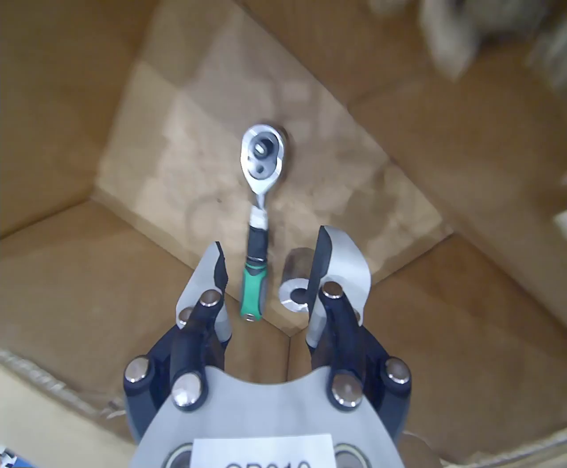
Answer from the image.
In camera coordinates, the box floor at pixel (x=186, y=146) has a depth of 18.1 cm.
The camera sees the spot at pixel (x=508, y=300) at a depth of 12.4 cm.
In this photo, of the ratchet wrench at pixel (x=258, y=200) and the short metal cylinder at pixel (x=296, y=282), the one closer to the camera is the ratchet wrench.
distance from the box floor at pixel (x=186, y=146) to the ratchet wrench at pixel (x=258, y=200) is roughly 8.2 cm
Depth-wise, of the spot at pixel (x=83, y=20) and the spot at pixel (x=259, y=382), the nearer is the spot at pixel (x=83, y=20).
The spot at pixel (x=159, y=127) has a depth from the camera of 17.6 cm.
